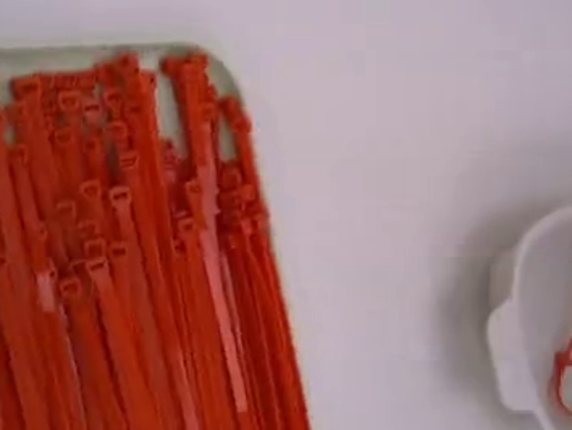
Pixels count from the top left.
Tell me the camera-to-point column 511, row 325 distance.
34.8cm.
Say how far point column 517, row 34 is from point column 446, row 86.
8.7cm.
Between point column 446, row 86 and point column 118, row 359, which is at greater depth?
Point column 446, row 86.
